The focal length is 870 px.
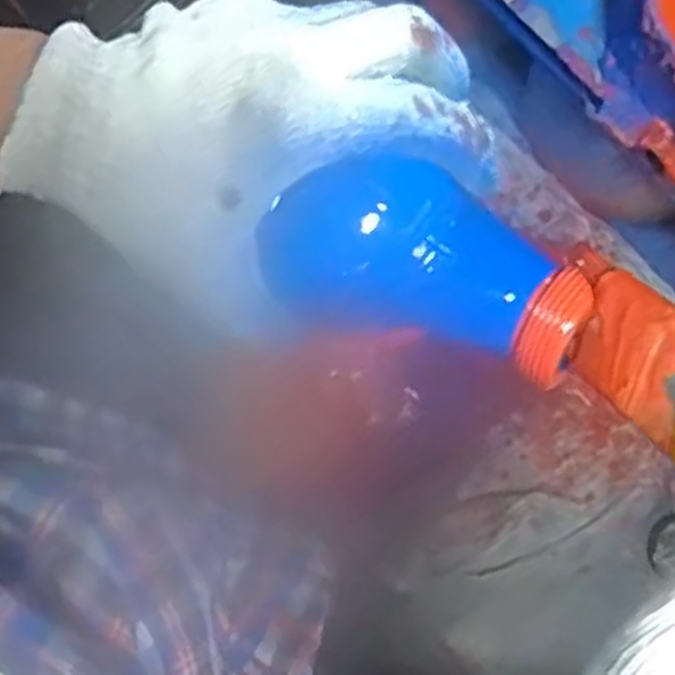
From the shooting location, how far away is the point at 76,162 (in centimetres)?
27.2

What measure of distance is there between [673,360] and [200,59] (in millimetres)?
166

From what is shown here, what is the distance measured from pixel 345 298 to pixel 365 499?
450mm

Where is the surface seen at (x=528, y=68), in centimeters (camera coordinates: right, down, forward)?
(16.3, -23.0, 74.1)

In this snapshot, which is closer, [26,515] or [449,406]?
[26,515]

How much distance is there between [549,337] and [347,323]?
74 mm

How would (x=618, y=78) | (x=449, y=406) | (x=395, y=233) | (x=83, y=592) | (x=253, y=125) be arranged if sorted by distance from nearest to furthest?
(x=253, y=125) < (x=395, y=233) < (x=83, y=592) < (x=618, y=78) < (x=449, y=406)

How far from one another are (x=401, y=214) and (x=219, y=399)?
0.473 meters

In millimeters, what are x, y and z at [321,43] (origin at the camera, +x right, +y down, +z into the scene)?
(-5, -92, 273)

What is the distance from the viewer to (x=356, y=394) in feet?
2.469

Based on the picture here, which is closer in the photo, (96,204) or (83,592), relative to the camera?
(96,204)

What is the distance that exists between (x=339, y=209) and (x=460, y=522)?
0.465m

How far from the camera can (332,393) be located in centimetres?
75.3

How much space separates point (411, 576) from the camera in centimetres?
70.2

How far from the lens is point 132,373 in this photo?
739mm

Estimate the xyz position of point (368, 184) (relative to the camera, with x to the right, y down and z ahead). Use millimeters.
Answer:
(10, -52, 296)

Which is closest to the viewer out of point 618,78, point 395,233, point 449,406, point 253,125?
point 253,125

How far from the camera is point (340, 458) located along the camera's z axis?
744 millimetres

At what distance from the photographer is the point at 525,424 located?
72.1 centimetres

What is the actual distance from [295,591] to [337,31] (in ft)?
0.937

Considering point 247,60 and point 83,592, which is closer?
point 247,60

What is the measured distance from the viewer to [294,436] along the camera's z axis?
0.748 meters

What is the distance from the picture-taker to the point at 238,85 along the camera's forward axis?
261 millimetres
